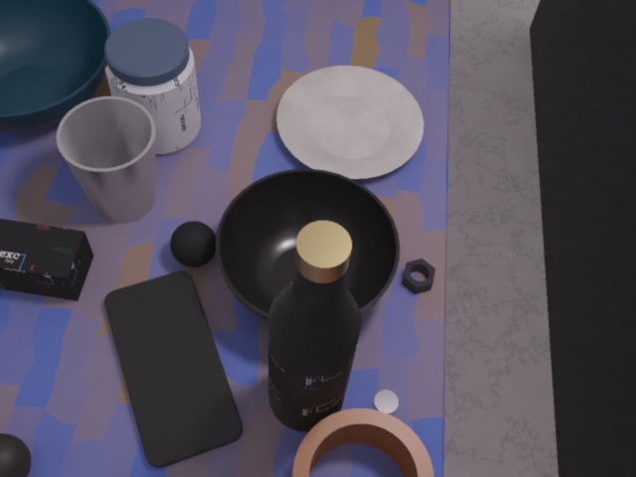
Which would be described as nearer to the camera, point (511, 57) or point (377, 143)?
point (377, 143)

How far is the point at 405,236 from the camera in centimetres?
69.0

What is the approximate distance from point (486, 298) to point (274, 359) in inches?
36.53

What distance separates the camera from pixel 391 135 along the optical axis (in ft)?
2.445

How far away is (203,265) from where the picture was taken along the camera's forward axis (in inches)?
26.08

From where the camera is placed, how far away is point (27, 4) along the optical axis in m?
0.758

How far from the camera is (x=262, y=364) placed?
0.617 m

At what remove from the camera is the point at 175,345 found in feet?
2.011

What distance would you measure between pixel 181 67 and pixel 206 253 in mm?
161

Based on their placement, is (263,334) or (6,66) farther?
(6,66)

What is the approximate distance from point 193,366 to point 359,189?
0.201 metres

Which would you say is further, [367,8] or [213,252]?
[367,8]

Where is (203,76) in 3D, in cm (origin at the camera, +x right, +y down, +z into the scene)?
(-11.8, -16.7, 78.0)

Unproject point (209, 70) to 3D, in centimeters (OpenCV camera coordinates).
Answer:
(-11.2, -17.4, 78.5)

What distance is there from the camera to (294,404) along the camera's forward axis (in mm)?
543

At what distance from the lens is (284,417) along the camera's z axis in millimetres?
577

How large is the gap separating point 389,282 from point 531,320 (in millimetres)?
827

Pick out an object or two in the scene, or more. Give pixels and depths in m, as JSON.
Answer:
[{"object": "jar", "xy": [156, 78], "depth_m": 0.637}, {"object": "plate", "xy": [350, 121], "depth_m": 0.753}]
